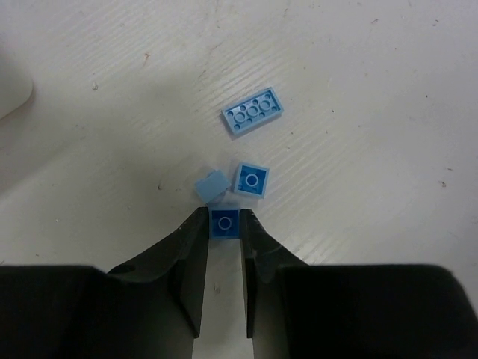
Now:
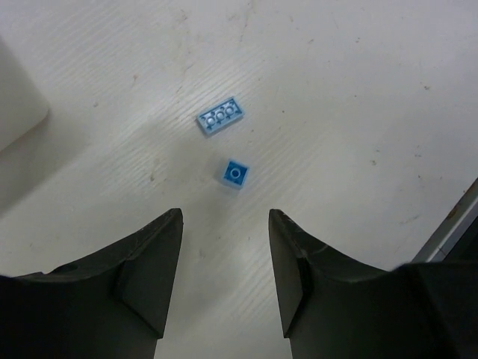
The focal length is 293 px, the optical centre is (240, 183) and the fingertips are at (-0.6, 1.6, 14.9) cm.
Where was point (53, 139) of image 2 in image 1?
[39, 126]
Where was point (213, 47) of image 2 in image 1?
[249, 22]
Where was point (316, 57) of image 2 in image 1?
[380, 43]
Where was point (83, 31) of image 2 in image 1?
out of view
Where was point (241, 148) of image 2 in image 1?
[276, 155]
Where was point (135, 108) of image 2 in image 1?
[145, 94]
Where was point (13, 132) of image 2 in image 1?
out of view
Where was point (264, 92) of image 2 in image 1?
[311, 84]
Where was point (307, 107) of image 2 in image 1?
[363, 106]
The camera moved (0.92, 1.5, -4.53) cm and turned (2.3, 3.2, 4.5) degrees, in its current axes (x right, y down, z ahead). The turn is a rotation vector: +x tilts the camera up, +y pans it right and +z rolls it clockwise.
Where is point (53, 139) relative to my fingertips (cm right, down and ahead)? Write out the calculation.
Match in image 1: (39, 126)
Lens distortion: small
Without the rotation = (39, 126) rotated by (-2.3, -3.2, -4.5) degrees = (12, 153)
Parallax in x = 12 − 53 = -41 px
Pixels from centre = 12 − 240 = -228 px
Depth = (focal length × move right − pixels from centre × move ahead) / parallax = (293 × 0.92 − (-228) × (-4.53)) / (-41) = (269.56 − 1032.84) / (-41) = -763.28 / (-41) = 18.6 cm
Right of the camera ≈ -12.1 cm
Down from the camera ≈ -2.8 cm
From the fingertips = (right, down, depth) − fingertips = (-12.1, -2.8, 18.6) − (-0.6, 1.6, 14.9) = (-11.5, -4.4, 3.7) cm
Between the fingers? no
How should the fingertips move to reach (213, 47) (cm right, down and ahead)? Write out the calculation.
Match in image 1: (249, 22)
Lens distortion: small
Without the rotation = (249, 22) rotated by (-2.3, -3.2, -4.5) degrees = (221, 37)
Parallax in y = 37 − 47 = -10 px
Pixels from centre = 37 − 183 = -146 px
Depth = (focal length × move down − pixels from centre × move ahead) / parallax = (293 × 1.5 − (-146) × (-4.53)) / (-10) = (439.5 − 661.38) / (-10) = -221.88 / (-10) = 22.2 cm
Right of the camera = (x − centre x) × depth / focal length = (213 − 240) × 22.2 / 293 = -2.0 cm
Down from the camera = (y − centre y) × depth / focal length = (47 − 183) × 22.2 / 293 = -10.3 cm
From the fingertips = (right, down, depth) − fingertips = (-2.0, -10.3, 22.2) − (-0.6, 1.6, 14.9) = (-1.4, -11.9, 7.3) cm
Between the fingers? no
